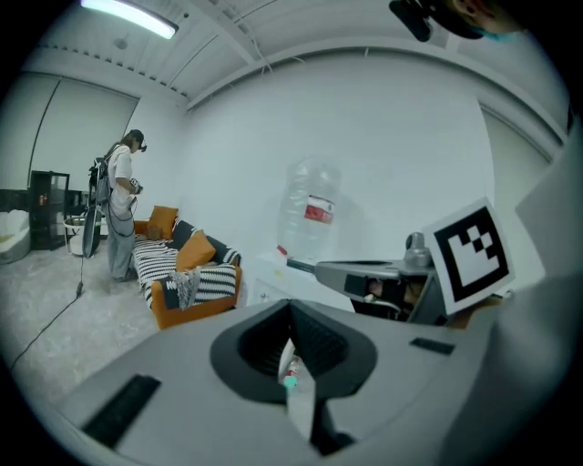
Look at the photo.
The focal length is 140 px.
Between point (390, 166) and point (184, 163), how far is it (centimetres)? 261.9
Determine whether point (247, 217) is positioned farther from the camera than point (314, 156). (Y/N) Y
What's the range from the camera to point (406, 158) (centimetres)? 59.7
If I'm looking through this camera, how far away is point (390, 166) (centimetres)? 64.3
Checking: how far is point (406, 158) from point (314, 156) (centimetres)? 56.8
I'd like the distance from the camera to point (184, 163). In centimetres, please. 173.6
